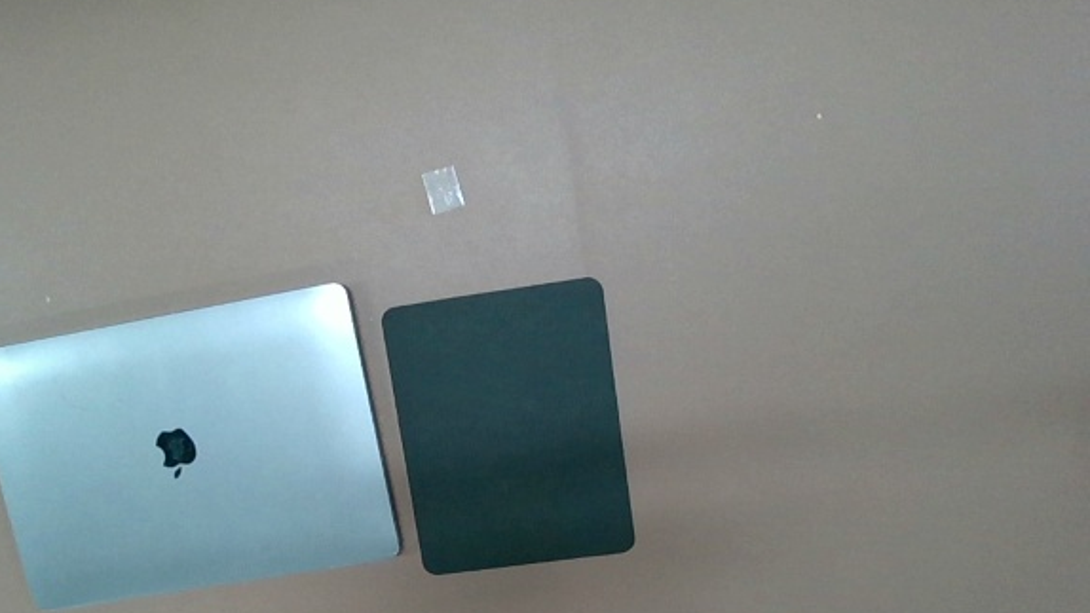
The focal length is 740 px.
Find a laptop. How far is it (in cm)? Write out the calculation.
Location: (192, 448)
Edges: (157, 317), (209, 583)
Size in pixels = sqrt((209 - 157)^2 + (583 - 317)^2) = 271 px
Real size: about 21.0 cm
Distance from the camera = focal length * real size / size in pixels = 740 * 21.0 / 271 = 57.3 cm
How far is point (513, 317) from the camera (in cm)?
53.5
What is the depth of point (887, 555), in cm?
54.3
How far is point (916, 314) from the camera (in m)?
0.515
